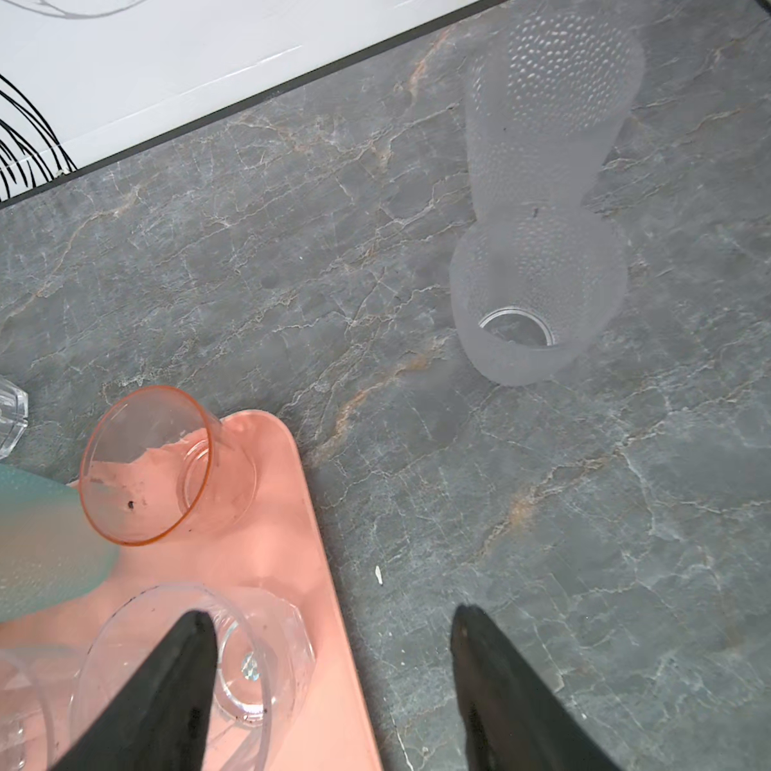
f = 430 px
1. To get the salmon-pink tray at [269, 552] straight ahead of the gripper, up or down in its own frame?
down
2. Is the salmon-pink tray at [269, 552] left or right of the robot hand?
left
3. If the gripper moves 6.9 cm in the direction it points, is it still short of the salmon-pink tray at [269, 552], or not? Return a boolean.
true
